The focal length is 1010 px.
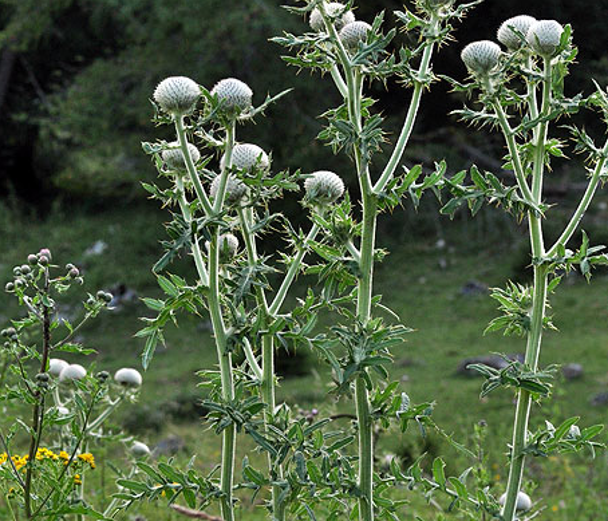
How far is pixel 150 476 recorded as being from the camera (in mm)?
2167

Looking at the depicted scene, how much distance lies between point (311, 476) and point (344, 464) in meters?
0.13

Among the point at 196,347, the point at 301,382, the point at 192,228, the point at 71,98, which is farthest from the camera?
the point at 71,98

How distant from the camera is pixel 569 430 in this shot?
218 centimetres

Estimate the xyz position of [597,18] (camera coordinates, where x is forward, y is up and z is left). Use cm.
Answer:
(1692, 412, -500)

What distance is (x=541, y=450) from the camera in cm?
213

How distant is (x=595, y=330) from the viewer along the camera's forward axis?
9617 millimetres

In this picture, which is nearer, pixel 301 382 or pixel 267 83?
pixel 301 382

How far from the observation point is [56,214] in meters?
15.3

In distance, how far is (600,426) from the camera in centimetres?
210

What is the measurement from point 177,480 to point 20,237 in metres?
12.8

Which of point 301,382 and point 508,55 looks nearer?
point 508,55

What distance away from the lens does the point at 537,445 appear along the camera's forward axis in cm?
216

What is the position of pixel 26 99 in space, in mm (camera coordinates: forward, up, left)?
(16957, 2673, 4615)

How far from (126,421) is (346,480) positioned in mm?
5856

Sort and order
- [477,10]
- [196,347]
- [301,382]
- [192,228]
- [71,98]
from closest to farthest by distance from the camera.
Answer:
1. [192,228]
2. [301,382]
3. [196,347]
4. [71,98]
5. [477,10]

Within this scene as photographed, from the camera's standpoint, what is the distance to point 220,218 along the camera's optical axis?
2.06m

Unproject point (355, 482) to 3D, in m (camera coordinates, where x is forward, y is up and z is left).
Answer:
(2.10, -0.46, -0.11)

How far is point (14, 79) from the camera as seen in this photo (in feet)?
55.6

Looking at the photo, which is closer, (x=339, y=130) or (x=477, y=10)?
(x=339, y=130)

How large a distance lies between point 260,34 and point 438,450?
716cm

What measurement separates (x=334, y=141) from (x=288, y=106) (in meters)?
10.6

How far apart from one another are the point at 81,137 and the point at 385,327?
11651 millimetres
